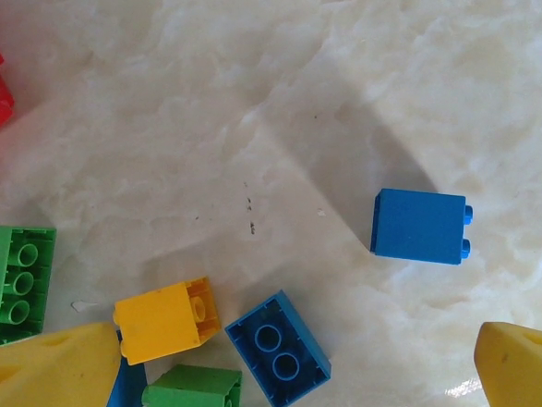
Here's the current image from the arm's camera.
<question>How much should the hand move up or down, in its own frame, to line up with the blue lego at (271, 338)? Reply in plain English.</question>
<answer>In the gripper's own frame, the vertical correction needed to align with the blue lego at (271, 338) is 6.9 centimeters down.</answer>
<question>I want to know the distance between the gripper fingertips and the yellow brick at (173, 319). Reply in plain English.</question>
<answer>About 10.4 centimeters from the yellow brick at (173, 319).</answer>
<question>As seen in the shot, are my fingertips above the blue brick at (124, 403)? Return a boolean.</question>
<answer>True.</answer>
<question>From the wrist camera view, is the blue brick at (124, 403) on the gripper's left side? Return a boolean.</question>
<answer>True</answer>
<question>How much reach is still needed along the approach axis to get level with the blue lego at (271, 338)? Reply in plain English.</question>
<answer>Something like 6.7 centimeters.</answer>
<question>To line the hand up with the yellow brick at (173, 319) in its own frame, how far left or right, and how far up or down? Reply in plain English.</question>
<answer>You'd move 6.0 centimeters to the left and 5.5 centimeters down.</answer>
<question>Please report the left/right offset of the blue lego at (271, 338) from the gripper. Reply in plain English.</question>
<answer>I'd say 1.2 centimeters to the left.</answer>
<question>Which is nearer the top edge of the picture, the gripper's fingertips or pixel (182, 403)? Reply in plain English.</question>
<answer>The gripper's fingertips are closer to the top edge than pixel (182, 403).</answer>
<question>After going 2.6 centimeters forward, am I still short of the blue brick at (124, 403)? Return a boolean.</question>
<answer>True</answer>
